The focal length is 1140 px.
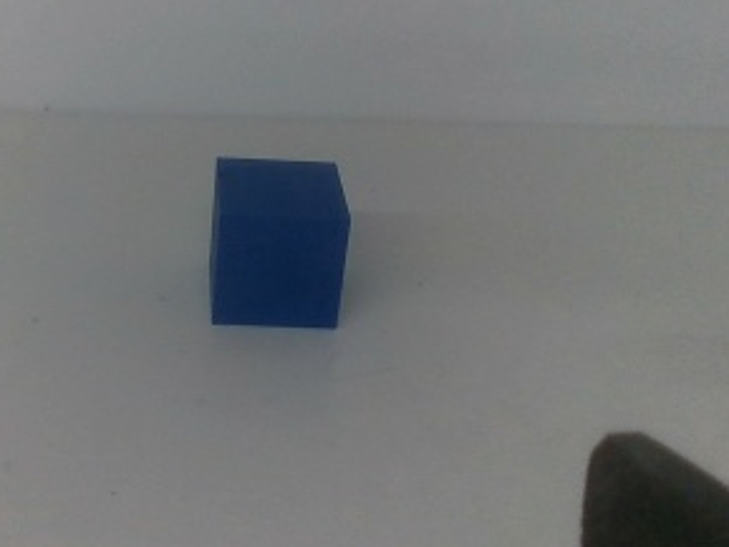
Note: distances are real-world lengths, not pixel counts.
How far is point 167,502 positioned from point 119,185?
237 millimetres

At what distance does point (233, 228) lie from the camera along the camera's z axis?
434mm

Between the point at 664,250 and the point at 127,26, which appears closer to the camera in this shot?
the point at 664,250

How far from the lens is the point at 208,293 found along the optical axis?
482 millimetres

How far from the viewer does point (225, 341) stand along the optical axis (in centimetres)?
45.1

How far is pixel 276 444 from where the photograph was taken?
399 mm

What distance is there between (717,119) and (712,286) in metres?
0.197

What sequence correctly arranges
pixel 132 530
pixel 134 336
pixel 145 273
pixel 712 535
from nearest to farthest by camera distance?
1. pixel 712 535
2. pixel 132 530
3. pixel 134 336
4. pixel 145 273

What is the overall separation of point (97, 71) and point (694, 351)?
0.346 m

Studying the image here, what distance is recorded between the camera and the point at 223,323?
462mm

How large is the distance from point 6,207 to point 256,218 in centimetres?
16.3

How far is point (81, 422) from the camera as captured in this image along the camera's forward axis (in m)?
0.398

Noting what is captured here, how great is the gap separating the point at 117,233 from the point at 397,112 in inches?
8.21

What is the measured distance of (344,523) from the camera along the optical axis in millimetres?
369

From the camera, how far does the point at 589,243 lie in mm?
554

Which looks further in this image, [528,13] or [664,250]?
[528,13]

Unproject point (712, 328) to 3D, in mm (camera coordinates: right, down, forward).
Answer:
(142, 23, 496)

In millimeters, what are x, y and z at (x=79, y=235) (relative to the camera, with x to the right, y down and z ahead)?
(-131, -17, 515)

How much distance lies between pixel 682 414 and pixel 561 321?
6.8cm

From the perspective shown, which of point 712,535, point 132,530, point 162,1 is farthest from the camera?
point 162,1

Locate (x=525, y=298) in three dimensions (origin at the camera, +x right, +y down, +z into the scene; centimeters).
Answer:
(6.9, 1.1, 50.4)

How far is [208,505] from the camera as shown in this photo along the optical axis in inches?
14.50
